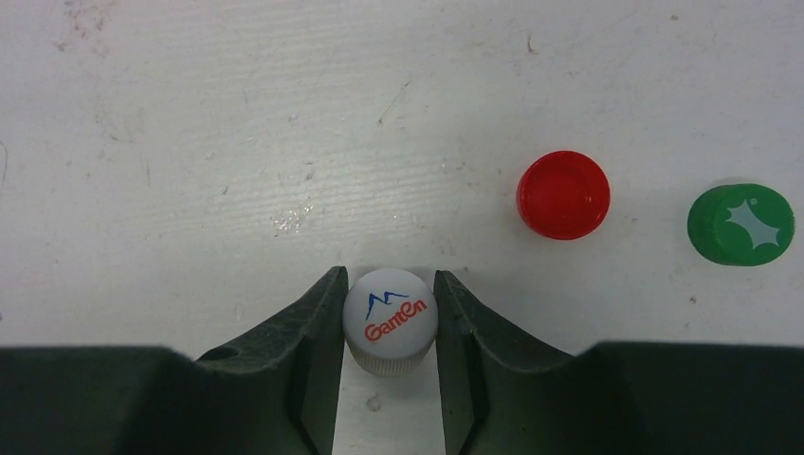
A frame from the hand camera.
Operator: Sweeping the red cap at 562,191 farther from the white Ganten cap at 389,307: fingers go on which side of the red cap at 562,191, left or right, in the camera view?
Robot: left
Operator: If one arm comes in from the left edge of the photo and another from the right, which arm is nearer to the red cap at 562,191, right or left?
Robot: right
